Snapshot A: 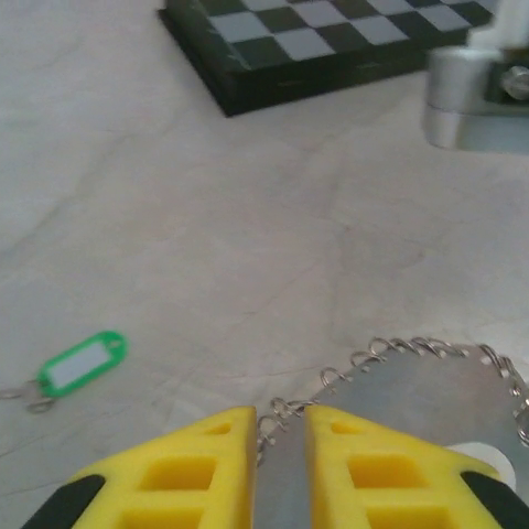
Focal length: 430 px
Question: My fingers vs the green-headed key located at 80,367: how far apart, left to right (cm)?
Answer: My estimate is 10.7 cm to the left.

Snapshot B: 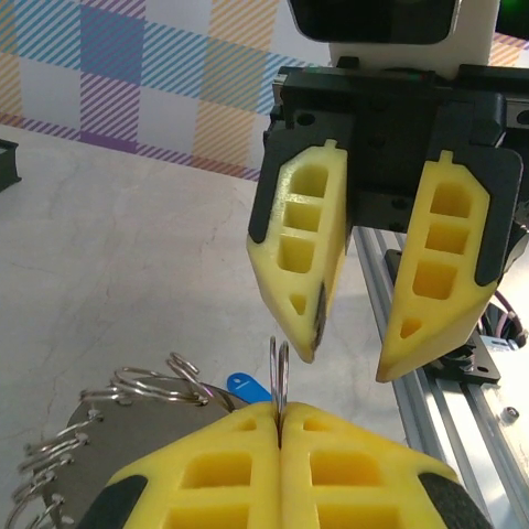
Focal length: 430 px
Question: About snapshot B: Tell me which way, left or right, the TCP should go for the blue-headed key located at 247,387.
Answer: Confirmed: left.

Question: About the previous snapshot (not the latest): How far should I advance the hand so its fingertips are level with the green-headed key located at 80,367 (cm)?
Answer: 11.7 cm more.

